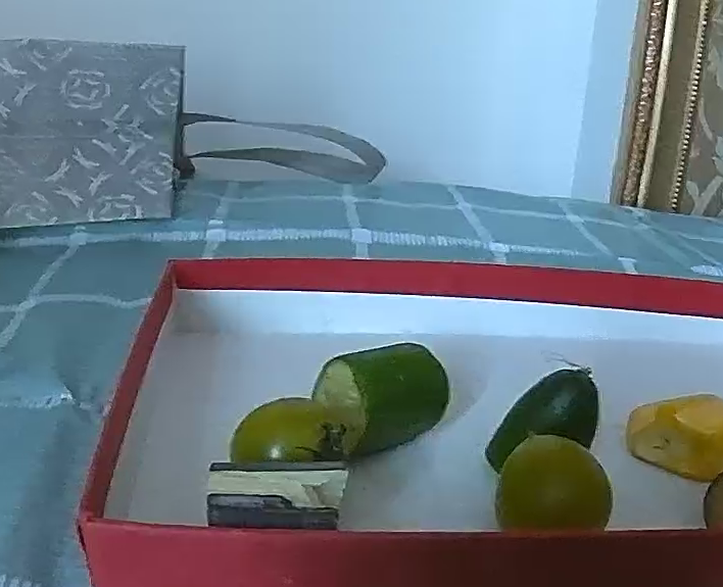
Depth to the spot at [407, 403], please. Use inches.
9.9 inches
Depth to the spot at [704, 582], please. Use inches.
7.5 inches
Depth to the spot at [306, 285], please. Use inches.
13.8 inches
